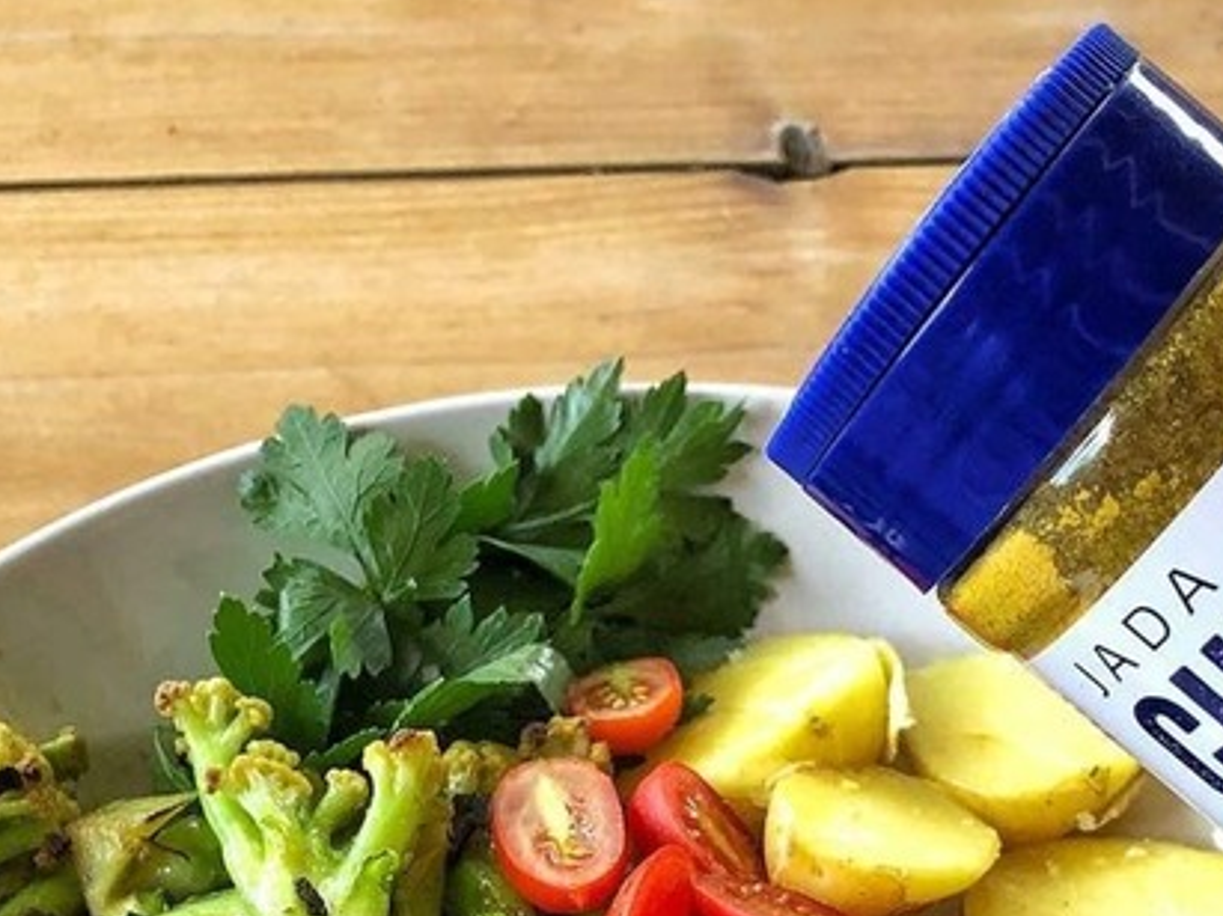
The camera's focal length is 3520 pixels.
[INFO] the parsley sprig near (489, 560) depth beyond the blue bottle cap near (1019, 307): 15.0 centimeters
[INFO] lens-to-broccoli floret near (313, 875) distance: 48.5 centimeters
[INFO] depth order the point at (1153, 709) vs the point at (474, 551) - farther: the point at (474, 551)
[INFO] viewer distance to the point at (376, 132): 61.4 centimeters
